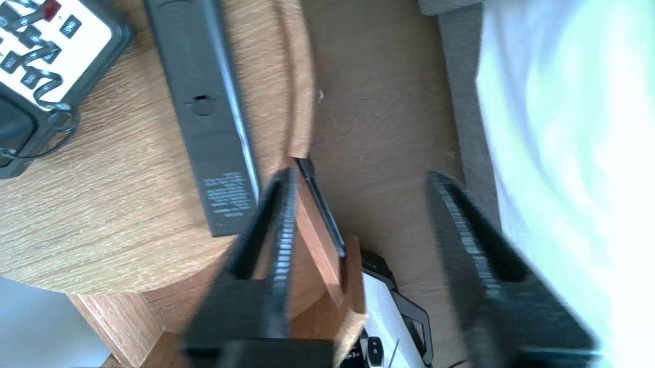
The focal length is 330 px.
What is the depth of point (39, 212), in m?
0.279
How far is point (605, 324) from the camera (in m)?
0.383
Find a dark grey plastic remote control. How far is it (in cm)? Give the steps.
Position in the image: (187, 24)
Edge pixels: (178, 120), (241, 102)
Size in pixels = sqrt((241 - 178)^2 + (120 - 102)^2) = 66 px
True size ≈ 4.6 cm
Distance from the camera = focal length * true size / size in pixels = 330 * 4.6 / 66 = 23.0 cm
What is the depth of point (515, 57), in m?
0.393
